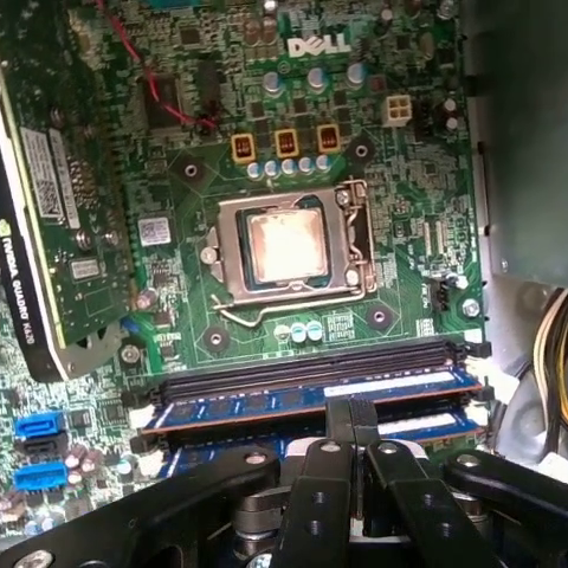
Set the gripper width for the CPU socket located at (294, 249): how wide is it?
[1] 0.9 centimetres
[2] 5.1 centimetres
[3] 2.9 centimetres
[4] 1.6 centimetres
2
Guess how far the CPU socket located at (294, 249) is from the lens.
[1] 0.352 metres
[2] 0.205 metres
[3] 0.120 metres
2
